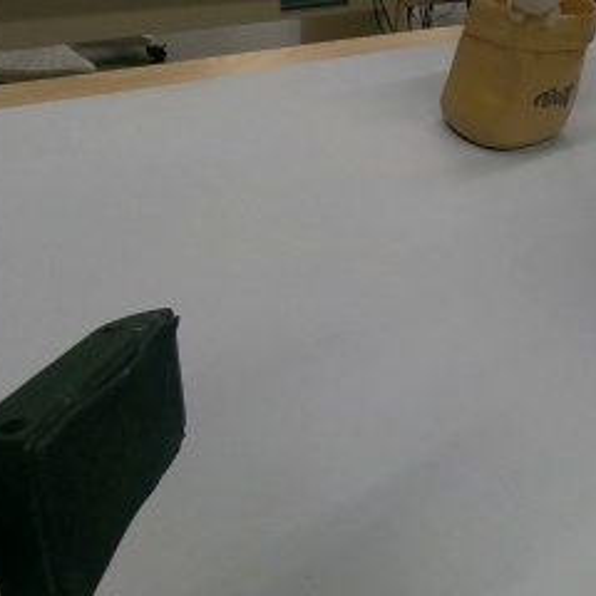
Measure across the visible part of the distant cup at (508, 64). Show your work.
Actual span ~ 7.4 cm
Opposite edges: (457, 49), (576, 85)
Span in the image = sqrt((576 - 457)**2 + (85 - 49)**2) = 124 px
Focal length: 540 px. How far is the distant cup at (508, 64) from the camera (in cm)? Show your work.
Distance = focal length * actual span / span in the image = 540 * 7.4 / 124 = 32.2 cm
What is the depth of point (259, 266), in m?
0.236
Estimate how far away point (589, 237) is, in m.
0.272
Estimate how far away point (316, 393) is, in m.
0.188
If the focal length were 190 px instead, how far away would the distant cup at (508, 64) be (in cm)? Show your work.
Distance = focal length * actual span / span in the image = 190 * 7.4 / 124 = 11.3 cm
